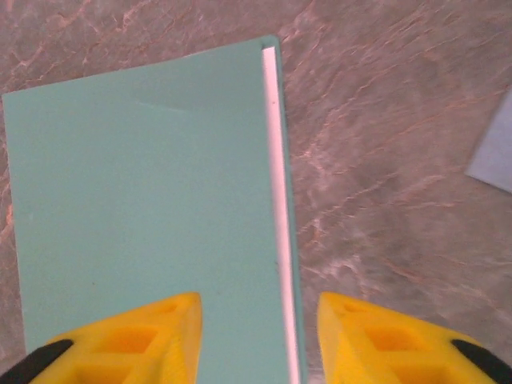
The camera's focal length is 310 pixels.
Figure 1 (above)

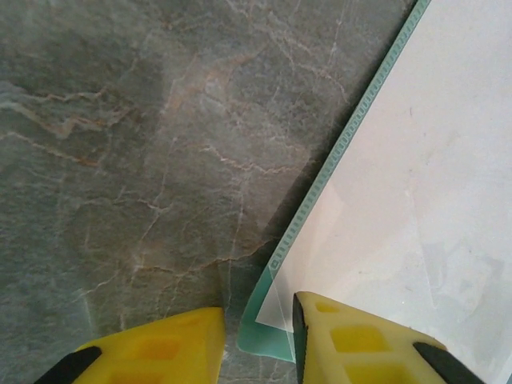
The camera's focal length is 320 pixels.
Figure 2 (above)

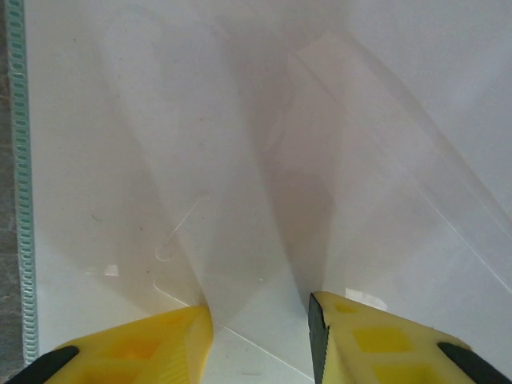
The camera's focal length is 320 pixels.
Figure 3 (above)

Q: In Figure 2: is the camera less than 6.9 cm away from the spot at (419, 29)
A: no
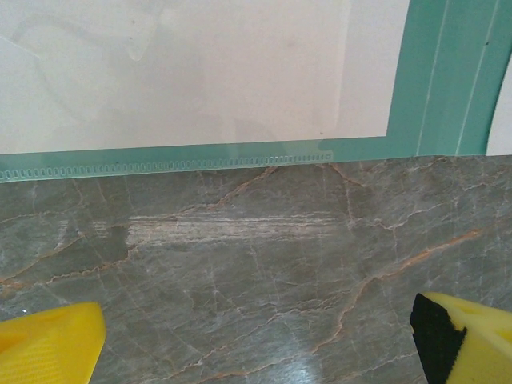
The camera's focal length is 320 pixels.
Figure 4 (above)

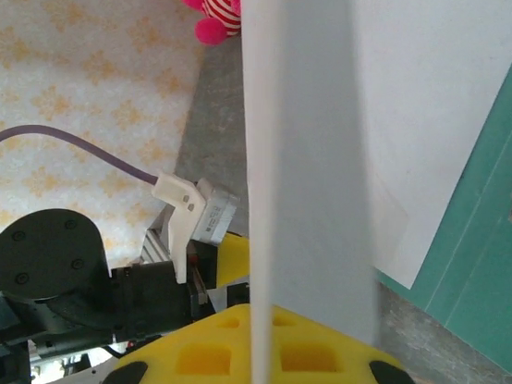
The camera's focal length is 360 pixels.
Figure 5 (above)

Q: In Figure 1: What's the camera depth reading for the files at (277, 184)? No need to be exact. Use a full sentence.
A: Measured from the camera, the files at (277, 184) are 21 cm away.
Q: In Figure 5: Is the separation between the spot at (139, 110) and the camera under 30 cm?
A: no
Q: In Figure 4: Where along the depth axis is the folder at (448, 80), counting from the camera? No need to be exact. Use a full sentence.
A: From where the picture was taken, the folder at (448, 80) is about 13 cm away.
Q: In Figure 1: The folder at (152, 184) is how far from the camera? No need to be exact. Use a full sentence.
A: The distance between the lens and the folder at (152, 184) is 24 cm.
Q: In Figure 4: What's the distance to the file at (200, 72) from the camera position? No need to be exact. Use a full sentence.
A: The camera is separated from the file at (200, 72) by 11 cm.
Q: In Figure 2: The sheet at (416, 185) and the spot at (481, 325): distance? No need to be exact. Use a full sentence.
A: The direct distance between the sheet at (416, 185) and the spot at (481, 325) works out to 11 cm.
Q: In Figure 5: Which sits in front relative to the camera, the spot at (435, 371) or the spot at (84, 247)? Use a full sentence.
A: Of the spot at (435, 371) and the spot at (84, 247), the one in front from the camera's view is the spot at (84, 247).
